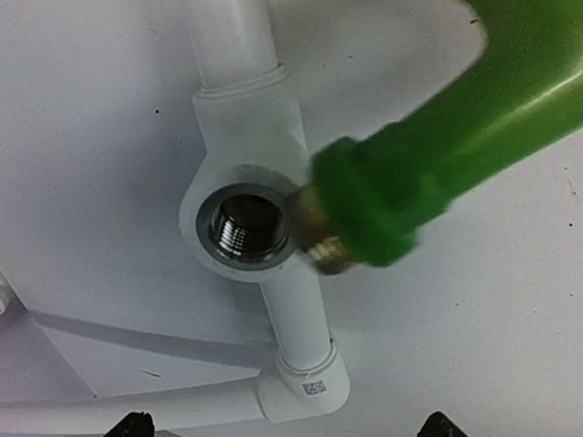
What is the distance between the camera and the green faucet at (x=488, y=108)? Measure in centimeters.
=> 6.3 cm.
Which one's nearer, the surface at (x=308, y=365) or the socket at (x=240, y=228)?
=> The socket at (x=240, y=228).
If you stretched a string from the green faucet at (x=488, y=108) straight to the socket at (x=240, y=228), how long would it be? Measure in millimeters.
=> 72 mm.
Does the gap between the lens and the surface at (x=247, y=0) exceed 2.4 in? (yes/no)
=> Yes.
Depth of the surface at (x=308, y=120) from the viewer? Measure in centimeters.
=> 14.5 cm.
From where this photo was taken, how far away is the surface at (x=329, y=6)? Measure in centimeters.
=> 11.8 cm.
